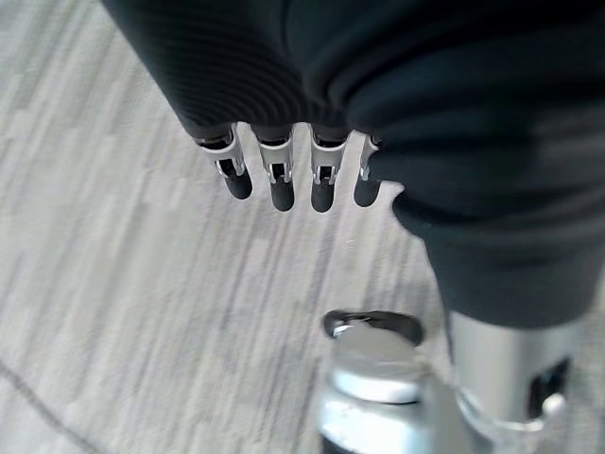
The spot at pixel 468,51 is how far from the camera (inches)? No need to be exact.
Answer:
2 in
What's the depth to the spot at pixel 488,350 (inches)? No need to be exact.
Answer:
3 in
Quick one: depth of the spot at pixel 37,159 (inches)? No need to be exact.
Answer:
27 in
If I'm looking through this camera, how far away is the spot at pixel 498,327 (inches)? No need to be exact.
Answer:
3 in
